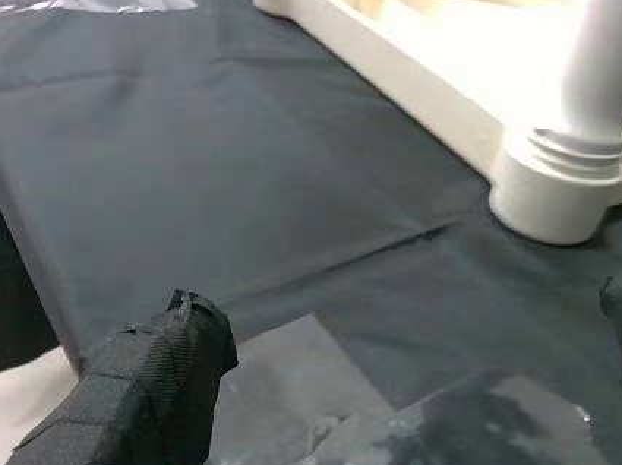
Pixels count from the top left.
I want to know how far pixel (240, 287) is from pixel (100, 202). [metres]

About 0.074 m, straight-line.

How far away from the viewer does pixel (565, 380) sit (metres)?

Roughly 0.188 m.

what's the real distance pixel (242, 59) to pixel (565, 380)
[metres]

Best guess: 0.276 m.

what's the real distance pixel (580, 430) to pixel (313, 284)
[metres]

Looks like 0.102 m.

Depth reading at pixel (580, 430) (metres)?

It's 0.172 m away.

